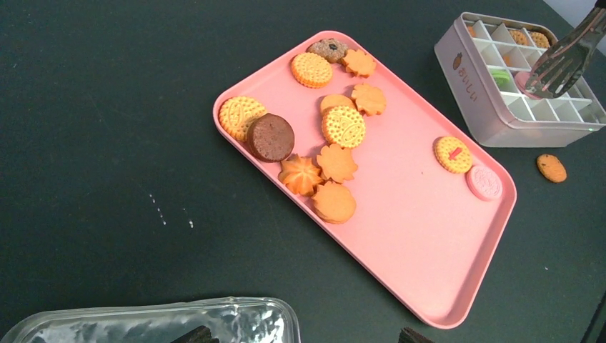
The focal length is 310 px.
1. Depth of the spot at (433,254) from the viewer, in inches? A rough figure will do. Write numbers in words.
twelve inches
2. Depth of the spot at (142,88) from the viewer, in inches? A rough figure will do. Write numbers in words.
twelve inches
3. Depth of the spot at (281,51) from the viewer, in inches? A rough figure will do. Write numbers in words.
fourteen inches
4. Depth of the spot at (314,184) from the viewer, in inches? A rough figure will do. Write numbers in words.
eleven inches
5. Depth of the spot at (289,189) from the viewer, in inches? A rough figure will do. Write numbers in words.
eleven inches
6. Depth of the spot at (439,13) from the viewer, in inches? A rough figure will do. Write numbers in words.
twenty inches
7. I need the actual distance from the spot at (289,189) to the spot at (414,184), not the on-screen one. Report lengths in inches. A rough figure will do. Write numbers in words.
six inches
